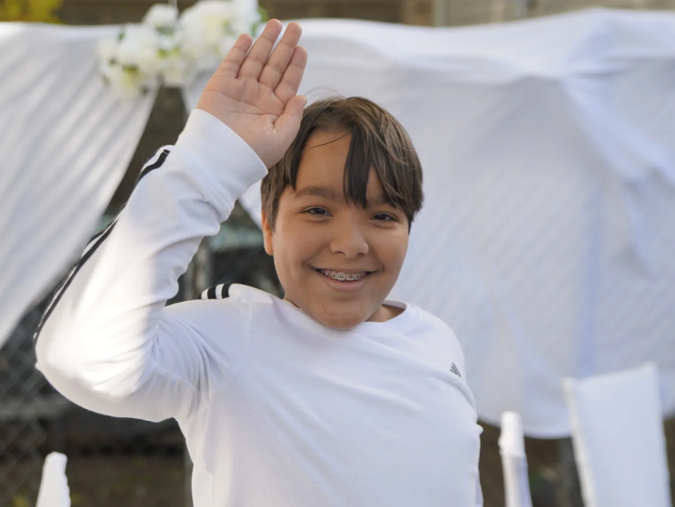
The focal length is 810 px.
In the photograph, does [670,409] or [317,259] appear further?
[670,409]

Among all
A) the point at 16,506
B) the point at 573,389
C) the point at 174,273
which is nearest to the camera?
the point at 174,273

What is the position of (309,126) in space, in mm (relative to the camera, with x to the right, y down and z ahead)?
(-38, -173, 1101)

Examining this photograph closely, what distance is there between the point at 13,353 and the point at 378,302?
256 cm

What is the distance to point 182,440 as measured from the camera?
4094mm

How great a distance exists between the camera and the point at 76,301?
0.86 metres

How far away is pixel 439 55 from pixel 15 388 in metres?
2.30

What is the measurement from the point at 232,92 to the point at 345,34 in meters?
1.64

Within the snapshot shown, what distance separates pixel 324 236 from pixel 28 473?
347cm

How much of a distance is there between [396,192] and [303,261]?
158 mm

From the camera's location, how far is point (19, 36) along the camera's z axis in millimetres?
2339

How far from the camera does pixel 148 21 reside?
7.99 feet

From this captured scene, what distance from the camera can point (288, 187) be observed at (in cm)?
110

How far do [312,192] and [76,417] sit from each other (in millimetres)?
3047

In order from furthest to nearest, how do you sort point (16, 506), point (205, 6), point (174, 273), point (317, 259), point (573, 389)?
point (16, 506)
point (205, 6)
point (573, 389)
point (317, 259)
point (174, 273)

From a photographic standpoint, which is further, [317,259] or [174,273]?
[317,259]

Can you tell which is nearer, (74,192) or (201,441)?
(201,441)

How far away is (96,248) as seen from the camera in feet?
2.90

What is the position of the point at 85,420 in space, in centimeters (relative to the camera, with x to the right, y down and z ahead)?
(-116, 77, 374)

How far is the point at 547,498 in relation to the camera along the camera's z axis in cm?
351

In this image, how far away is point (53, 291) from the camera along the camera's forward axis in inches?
114

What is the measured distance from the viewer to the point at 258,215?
2.43m

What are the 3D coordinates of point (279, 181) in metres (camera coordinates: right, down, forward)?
(-0.08, -0.10, 1.13)
